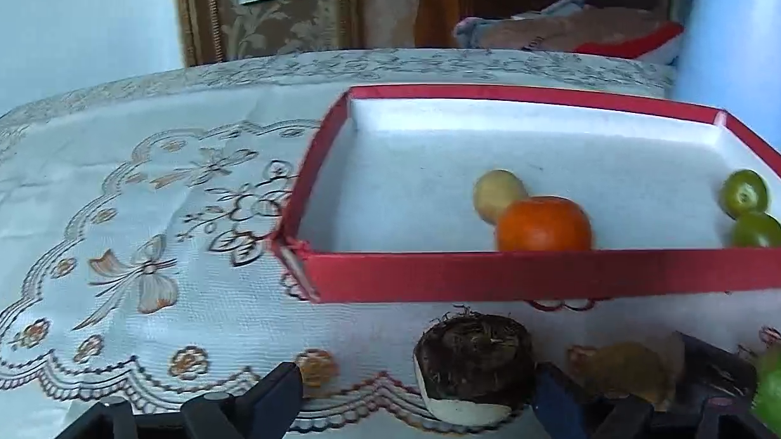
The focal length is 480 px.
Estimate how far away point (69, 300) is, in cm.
19.6
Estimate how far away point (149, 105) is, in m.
0.430
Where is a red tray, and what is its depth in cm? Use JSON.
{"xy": [377, 222], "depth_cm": 24.9}
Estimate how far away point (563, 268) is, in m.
0.186
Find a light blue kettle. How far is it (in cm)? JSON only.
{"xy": [751, 39], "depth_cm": 31.0}
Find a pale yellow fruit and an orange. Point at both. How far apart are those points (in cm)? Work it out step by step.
Pale yellow fruit: pixel (497, 188), depth ≈ 23.7 cm
Orange: pixel (543, 222), depth ≈ 19.3 cm
Difference in the image plane ≈ 2.4 cm
Depth difference = 23.7 − 19.3 = 4.4 cm
Distance = √(difference in the image plane² + depth difference²) = √(2.4² + 4.4²) = 5.0 cm
